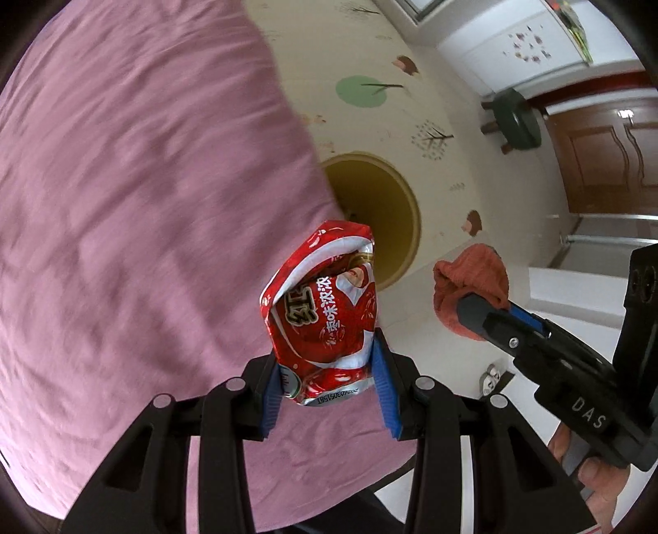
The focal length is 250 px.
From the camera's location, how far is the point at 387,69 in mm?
742

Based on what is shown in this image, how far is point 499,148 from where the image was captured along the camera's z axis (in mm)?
1006

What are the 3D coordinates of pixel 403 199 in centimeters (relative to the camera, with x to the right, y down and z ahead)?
(16.3, -16.5, 52.5)

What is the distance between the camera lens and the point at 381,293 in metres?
0.826

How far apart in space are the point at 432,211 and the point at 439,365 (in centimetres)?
64.0

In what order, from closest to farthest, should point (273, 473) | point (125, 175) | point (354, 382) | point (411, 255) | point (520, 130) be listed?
point (354, 382) → point (125, 175) → point (273, 473) → point (411, 255) → point (520, 130)

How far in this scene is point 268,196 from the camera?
179 mm

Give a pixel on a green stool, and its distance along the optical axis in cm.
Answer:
(513, 119), 75.4 cm

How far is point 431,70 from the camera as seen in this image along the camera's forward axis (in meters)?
0.824

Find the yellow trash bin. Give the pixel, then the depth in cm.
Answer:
(405,214), 53.7 cm

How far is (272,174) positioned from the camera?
0.588ft

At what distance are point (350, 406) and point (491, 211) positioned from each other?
115.6 centimetres

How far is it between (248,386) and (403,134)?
941 mm

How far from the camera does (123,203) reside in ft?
0.450

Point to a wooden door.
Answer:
(608,160)

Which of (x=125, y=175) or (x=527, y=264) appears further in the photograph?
(x=527, y=264)

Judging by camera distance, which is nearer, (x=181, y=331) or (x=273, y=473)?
(x=181, y=331)

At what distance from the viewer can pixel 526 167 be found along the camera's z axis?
1124mm

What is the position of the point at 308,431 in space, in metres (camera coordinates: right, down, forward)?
(-0.018, 0.138, 0.192)

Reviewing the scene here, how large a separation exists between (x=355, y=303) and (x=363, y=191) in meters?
0.558

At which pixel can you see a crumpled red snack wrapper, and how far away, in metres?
(324, 304), 0.098 metres
